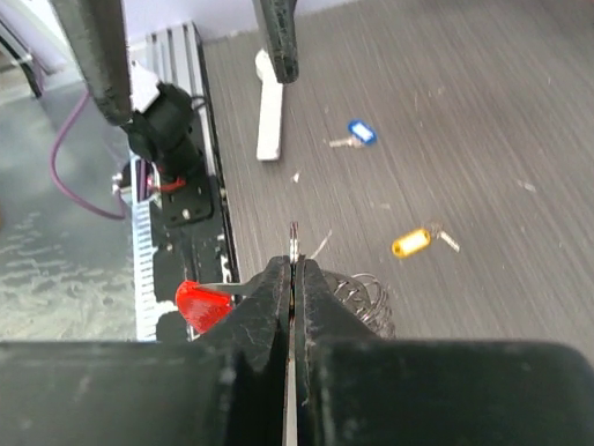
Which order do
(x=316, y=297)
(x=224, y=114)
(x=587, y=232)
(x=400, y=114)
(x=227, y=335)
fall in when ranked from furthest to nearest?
(x=224, y=114) → (x=400, y=114) → (x=587, y=232) → (x=316, y=297) → (x=227, y=335)

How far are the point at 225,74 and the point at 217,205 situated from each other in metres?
0.249

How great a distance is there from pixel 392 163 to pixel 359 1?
1.106 ft

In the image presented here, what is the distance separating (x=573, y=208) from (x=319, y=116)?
0.352 m

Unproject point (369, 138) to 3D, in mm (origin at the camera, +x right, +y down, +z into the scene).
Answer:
(99, -117, 622)

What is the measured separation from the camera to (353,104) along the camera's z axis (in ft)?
2.170

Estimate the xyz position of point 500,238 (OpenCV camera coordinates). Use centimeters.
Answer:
(24.0, 1.8, 53.0)

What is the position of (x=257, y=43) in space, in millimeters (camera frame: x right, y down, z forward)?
(-67, -304, 759)

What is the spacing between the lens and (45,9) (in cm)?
42.1

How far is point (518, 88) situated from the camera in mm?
620

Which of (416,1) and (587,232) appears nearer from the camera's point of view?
(587,232)

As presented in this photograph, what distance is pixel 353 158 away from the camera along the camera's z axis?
618 millimetres

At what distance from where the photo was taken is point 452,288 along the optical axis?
0.515 metres

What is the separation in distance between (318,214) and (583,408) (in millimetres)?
558

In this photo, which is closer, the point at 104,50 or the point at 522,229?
the point at 104,50

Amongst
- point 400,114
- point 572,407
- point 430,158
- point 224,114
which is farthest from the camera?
point 224,114

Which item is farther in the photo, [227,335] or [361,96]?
[361,96]

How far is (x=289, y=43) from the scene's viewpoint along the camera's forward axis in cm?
11.5

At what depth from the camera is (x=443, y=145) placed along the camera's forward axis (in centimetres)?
60.2

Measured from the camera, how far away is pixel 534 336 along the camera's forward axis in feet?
1.561

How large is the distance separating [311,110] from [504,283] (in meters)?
0.356

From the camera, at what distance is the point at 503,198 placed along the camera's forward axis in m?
0.552

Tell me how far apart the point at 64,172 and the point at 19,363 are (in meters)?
0.757
